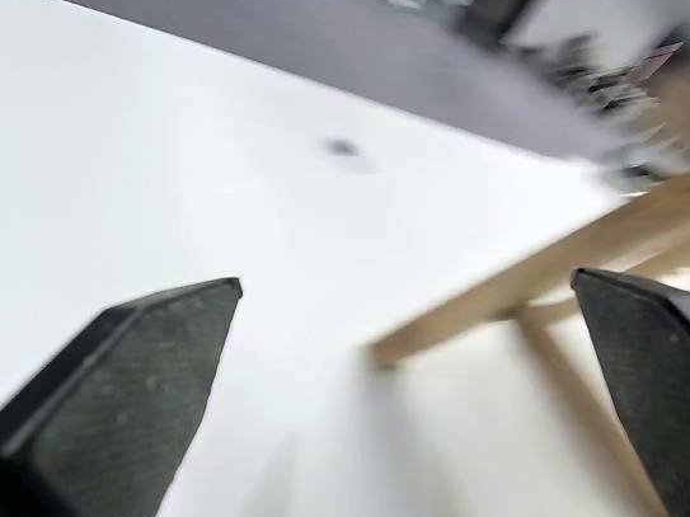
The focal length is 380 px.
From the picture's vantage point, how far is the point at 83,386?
0.06 meters

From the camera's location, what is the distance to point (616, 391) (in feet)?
0.25

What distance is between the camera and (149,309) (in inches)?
2.76

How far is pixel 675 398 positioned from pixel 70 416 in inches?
3.62

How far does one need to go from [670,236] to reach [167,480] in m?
0.21

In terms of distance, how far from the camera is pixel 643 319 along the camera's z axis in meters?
0.07

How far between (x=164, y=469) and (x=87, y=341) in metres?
0.03

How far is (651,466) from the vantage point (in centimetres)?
6.6

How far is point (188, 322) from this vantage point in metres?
0.08

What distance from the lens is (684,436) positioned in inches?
2.30

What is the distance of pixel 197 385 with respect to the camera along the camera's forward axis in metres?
0.08

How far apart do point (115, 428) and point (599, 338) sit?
0.10m

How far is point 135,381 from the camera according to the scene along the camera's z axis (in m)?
0.06

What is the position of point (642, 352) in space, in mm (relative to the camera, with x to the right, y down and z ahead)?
(57, 18, 68)

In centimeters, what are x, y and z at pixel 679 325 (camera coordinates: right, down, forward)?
(5.5, 1.1, 5.9)

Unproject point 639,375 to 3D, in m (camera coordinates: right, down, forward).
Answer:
(0.057, 0.023, 0.070)
